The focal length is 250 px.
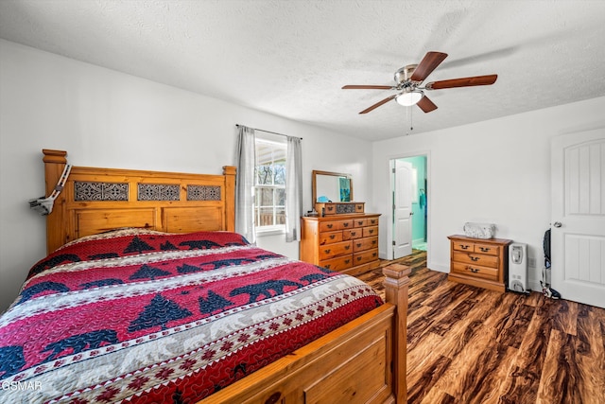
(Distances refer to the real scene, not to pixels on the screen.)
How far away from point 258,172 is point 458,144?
3.25 meters

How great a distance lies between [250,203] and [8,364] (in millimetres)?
2627

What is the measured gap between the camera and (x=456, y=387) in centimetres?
170

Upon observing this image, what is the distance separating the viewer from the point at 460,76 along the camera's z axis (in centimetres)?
239

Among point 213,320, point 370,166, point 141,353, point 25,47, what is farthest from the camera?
point 370,166

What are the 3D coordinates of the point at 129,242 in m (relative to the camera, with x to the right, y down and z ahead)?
(-1.41, 0.33, 2.04)

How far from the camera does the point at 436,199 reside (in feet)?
14.4

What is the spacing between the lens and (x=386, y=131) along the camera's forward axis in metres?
4.38

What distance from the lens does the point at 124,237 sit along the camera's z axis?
2.06 metres

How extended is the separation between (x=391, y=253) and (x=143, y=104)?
4.66 m

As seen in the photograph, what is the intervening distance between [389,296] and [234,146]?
100 inches

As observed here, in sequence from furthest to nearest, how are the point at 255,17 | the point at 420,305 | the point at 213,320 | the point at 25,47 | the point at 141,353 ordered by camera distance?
the point at 420,305 > the point at 25,47 > the point at 255,17 > the point at 213,320 > the point at 141,353

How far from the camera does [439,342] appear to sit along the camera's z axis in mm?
2193

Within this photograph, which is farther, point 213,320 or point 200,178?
point 200,178

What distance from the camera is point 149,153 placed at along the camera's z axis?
2.59 m

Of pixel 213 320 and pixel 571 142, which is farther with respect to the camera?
pixel 571 142

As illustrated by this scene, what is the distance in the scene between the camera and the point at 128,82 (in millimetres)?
2473

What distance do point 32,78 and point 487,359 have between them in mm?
4288

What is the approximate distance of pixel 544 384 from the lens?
5.60 feet

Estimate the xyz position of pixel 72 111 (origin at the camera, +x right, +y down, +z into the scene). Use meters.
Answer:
(-2.03, -0.80, 2.21)

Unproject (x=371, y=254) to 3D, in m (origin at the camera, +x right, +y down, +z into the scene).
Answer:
(1.23, 0.93, 4.44)

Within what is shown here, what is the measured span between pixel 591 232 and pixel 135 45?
499 cm
